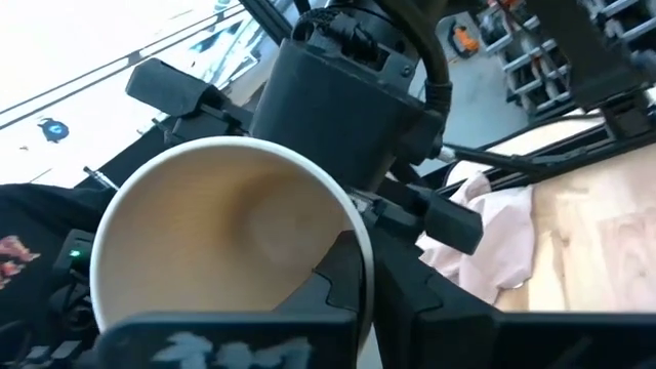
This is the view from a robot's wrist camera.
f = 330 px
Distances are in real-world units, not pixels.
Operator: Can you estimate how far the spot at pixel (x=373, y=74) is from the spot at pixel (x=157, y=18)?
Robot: They're about 383.5 cm apart.
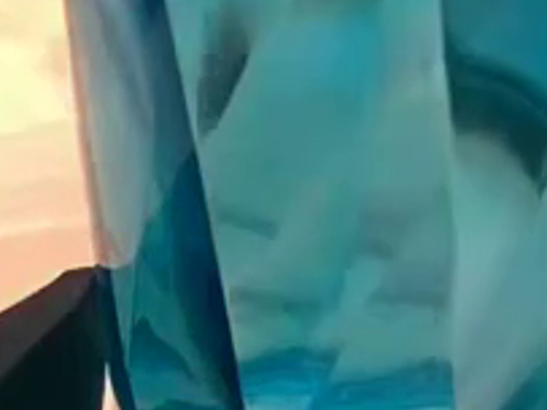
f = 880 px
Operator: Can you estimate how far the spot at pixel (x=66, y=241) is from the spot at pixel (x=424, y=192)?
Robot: They're about 18.1 cm apart.
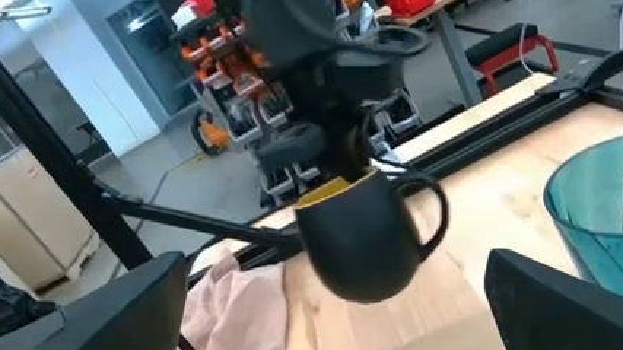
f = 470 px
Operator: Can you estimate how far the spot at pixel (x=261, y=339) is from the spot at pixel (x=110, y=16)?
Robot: They're about 526.8 cm apart.
